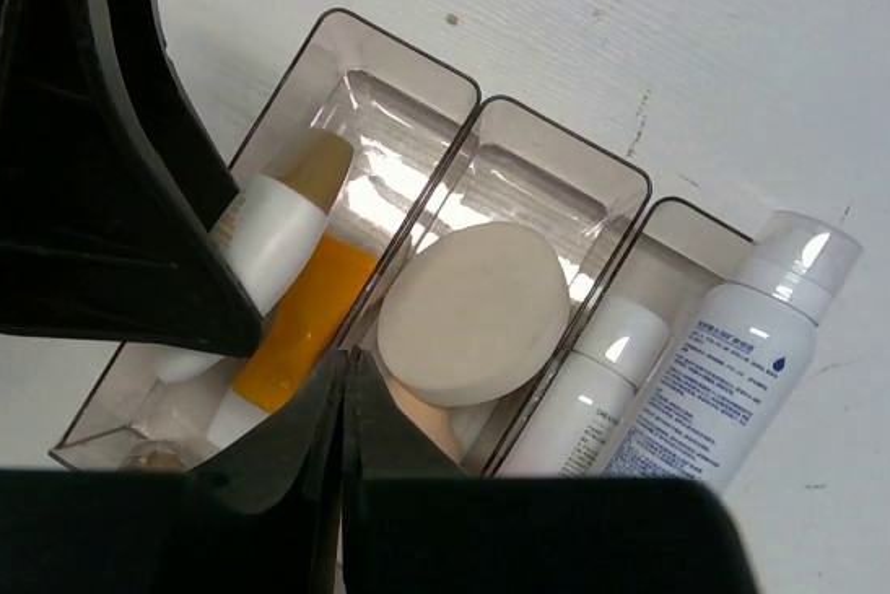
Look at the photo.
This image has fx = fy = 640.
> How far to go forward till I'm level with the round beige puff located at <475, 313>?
8 cm
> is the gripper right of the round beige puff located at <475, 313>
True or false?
false
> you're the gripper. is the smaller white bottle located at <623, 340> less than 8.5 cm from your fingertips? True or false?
false
